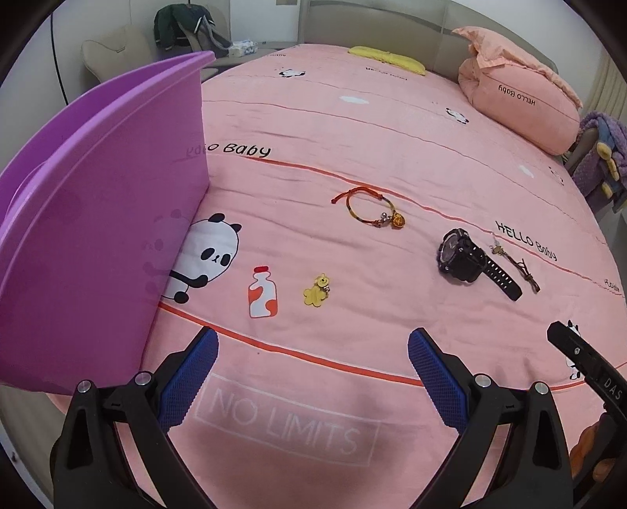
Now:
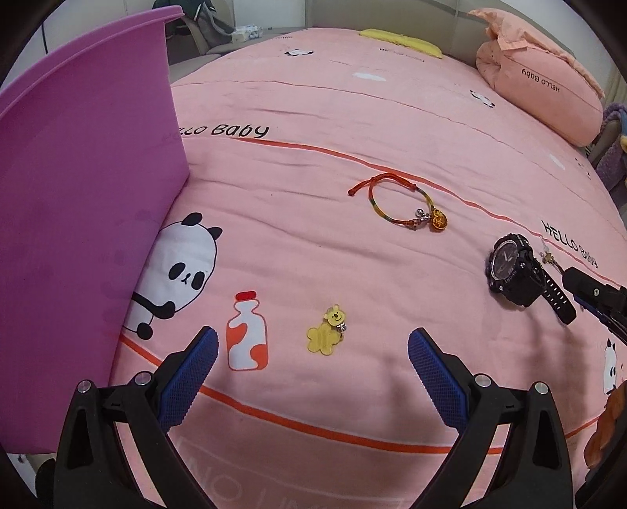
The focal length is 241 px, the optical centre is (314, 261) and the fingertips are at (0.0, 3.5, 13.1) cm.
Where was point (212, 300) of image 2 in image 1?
[236, 272]
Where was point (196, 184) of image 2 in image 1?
[215, 191]
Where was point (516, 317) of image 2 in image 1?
[461, 290]
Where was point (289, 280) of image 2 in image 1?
[290, 259]
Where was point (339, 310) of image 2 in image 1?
[325, 277]
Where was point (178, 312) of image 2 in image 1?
[210, 282]
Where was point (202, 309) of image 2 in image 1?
[229, 279]
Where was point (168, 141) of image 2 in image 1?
[191, 155]
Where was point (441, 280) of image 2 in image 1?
[398, 262]
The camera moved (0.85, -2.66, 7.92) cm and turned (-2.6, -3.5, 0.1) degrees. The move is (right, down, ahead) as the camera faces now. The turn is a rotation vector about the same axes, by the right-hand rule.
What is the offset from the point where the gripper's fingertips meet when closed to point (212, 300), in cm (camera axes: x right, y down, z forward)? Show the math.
Same point in image 1: (236, 272)
Lens distortion: too large to triangulate
Estimated depth: about 15.8 cm
Right of the camera: about -7.2 cm
Down from the camera: about 2.7 cm
Offset = (right, down, depth) - fingertips = (-7.2, 2.7, 15.8) - (0.0, 3.5, 13.1) = (-7.2, -0.8, 2.7) cm
Would closing now pinch that exact spot? no
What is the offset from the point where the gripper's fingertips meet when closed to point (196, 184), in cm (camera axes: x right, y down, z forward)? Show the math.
Same point in image 1: (215, 191)
Lens distortion: too large to triangulate
Estimated depth: about 21.9 cm
Right of the camera: about -12.2 cm
Down from the camera: about -8.0 cm
Offset = (right, down, depth) - fingertips = (-12.2, -8.0, 21.9) - (0.0, 3.5, 13.1) = (-12.2, -11.5, 8.8) cm
Would closing now pinch that exact spot? no
